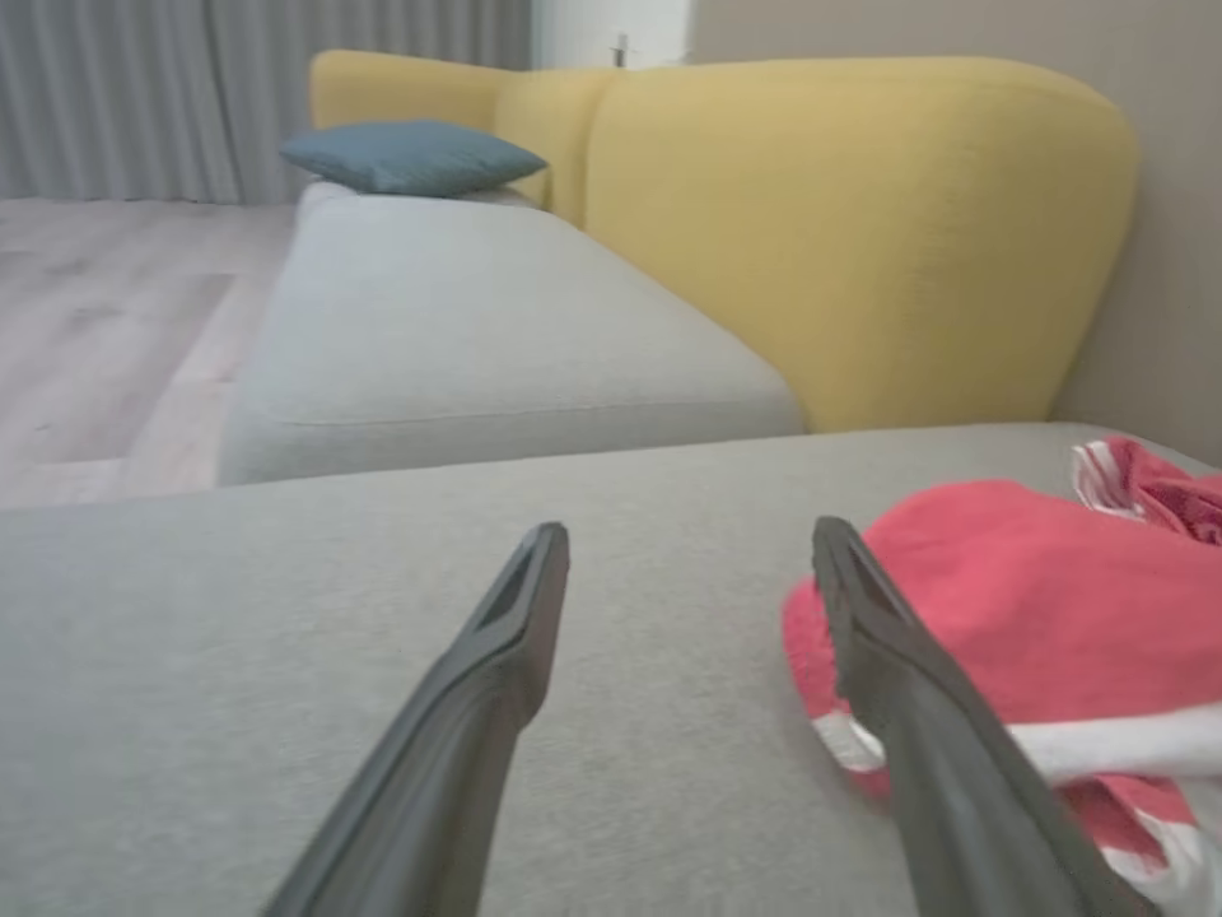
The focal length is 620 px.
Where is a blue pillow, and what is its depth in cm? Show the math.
Pixel: (383, 157)
Opposite edges: (285, 158), (540, 158)
Apparent size = 540 - 285 = 255 px
Real size ≈ 60.7 cm
Distance = focal length · real size / apparent size = 620 · 60.7 / 255 = 147.6 cm
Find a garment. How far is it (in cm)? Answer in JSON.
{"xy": [1198, 645], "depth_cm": 19.5}
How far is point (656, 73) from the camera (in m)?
1.21
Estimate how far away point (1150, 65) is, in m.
0.66
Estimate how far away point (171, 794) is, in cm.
18.0
